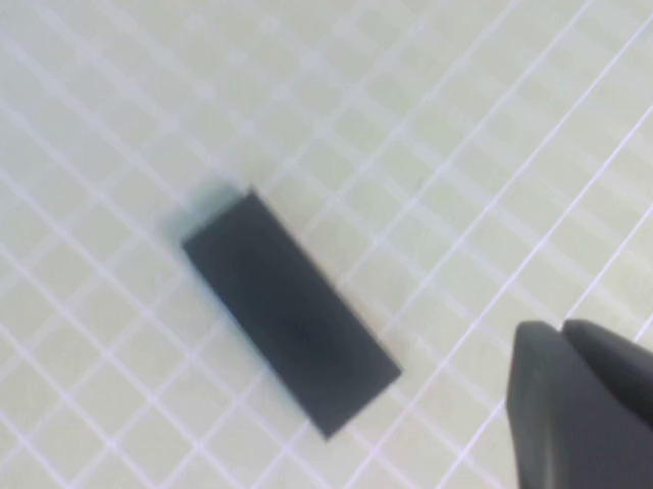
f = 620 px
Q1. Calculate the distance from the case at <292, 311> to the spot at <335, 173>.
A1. roughly 5.0 inches

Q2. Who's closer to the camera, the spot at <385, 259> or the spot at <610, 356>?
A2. the spot at <610, 356>

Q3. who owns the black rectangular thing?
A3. can't tell from the photo

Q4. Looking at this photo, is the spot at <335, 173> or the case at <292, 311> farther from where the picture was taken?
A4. the spot at <335, 173>

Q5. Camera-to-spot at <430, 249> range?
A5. roughly 18.5 inches

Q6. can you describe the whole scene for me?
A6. a plain black rectangular object lies at an angle on a pale surface covered in a grid of light lines. dark gripper fingers poke in at the lower right, and the picture is a bit blurry.

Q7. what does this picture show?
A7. a black, box-like object resting on a pale gridded surface, with part of a dark gripper at the edge.

